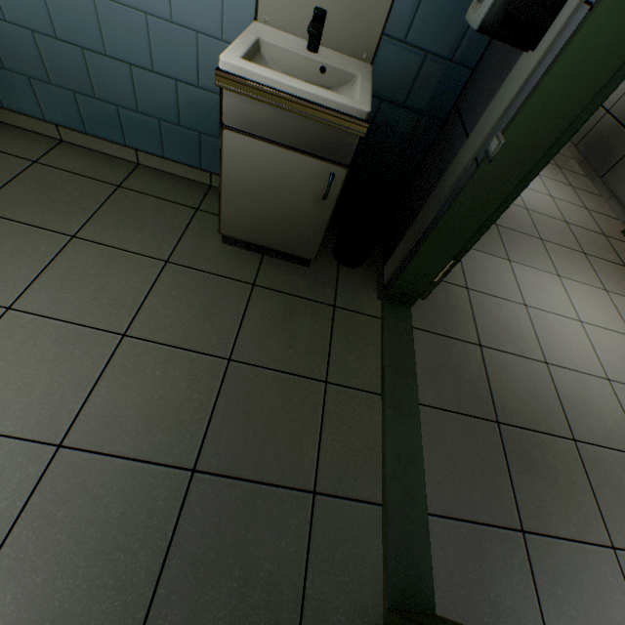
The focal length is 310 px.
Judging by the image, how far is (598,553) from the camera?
4.83ft

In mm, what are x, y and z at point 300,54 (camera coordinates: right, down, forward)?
(-55, -1159, 1402)

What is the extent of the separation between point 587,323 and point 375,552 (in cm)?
245

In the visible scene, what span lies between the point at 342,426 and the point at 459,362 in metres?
0.89

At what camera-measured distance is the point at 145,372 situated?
141cm

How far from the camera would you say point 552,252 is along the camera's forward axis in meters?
2.98

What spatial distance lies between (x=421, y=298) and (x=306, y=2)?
5.45ft

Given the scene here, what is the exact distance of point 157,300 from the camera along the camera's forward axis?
1625mm

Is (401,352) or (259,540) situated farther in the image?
(401,352)

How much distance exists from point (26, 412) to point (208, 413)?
0.67 meters

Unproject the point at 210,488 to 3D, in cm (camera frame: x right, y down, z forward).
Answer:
(-40, 69, 122)

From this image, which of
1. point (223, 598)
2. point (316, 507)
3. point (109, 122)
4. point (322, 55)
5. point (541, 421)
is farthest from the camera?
point (109, 122)

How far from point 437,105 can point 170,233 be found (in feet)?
5.53

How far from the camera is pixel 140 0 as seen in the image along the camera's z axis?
151 cm

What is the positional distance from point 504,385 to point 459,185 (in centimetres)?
124

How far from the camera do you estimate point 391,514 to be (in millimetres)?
1312

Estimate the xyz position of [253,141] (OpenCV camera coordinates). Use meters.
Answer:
(-0.26, -0.77, 1.40)

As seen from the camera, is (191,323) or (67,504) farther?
(191,323)

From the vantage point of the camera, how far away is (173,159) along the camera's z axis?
7.02ft

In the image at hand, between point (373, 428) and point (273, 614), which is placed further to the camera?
point (373, 428)

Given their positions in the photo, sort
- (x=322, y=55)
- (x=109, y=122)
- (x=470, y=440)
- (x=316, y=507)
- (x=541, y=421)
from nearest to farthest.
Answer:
1. (x=316, y=507)
2. (x=322, y=55)
3. (x=470, y=440)
4. (x=541, y=421)
5. (x=109, y=122)

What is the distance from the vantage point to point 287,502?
126 cm

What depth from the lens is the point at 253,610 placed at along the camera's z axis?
106 cm
